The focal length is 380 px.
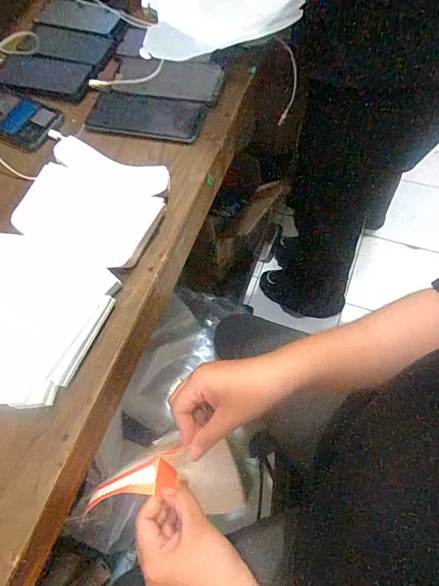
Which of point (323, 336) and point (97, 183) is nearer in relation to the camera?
point (323, 336)

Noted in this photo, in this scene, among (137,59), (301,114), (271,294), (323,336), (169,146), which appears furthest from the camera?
(271,294)

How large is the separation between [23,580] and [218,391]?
252mm

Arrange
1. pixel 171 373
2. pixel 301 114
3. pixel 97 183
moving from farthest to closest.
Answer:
pixel 171 373 > pixel 301 114 > pixel 97 183

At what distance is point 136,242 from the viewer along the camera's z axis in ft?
1.45

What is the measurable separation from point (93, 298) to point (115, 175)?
0.17 meters

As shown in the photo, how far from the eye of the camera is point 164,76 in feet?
2.11

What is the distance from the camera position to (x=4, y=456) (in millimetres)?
346

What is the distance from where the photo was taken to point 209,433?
1.107 ft

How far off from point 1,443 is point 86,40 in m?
0.64

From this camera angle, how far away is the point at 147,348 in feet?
2.68

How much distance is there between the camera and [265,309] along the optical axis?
1.30 m

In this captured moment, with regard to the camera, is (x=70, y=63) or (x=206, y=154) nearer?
(x=206, y=154)

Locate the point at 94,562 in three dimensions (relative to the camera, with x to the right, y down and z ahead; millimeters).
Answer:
(-286, 612, 787)

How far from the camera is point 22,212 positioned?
1.556 ft

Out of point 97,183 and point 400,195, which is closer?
point 97,183

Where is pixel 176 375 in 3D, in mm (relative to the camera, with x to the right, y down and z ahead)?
(-98, 185, 816)

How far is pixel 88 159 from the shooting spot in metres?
0.50

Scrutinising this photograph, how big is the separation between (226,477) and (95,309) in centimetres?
31.0

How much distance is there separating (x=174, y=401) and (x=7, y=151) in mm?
436

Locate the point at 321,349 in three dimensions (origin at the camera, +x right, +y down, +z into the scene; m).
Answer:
(0.098, 0.058, 0.375)

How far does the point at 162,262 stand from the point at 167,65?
14.07 inches

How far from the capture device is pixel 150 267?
0.46 meters
